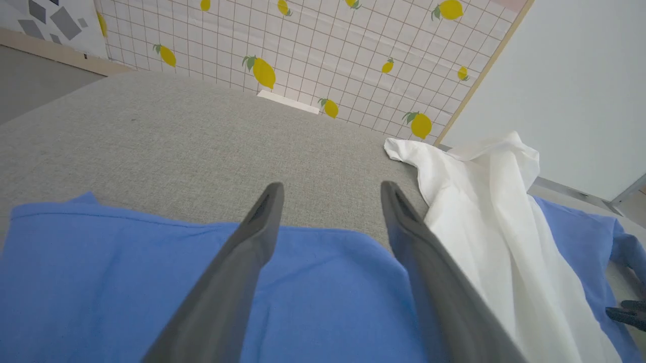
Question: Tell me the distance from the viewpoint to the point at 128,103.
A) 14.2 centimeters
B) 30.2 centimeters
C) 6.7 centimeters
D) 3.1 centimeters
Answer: B

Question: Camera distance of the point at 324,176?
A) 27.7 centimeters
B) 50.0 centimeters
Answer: A

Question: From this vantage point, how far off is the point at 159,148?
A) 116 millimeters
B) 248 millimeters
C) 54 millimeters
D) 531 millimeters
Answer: B

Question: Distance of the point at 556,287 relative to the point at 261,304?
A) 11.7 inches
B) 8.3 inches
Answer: A

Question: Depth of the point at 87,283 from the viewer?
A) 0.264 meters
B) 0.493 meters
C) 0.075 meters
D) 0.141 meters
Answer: D

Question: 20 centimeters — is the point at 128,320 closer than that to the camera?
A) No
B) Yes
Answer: B

